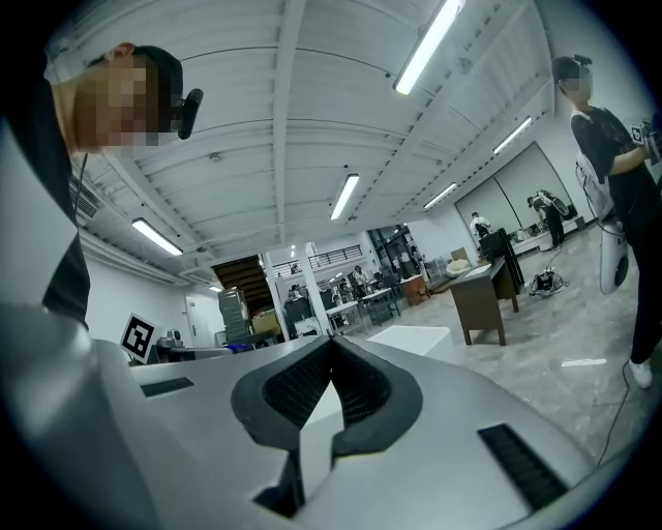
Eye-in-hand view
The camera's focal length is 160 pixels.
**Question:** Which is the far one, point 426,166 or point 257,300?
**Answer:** Point 257,300.

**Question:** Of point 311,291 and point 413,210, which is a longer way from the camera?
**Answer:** Point 413,210.

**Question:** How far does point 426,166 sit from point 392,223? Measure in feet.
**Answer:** 7.2 feet.

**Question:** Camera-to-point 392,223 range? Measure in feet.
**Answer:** 15.9 feet.

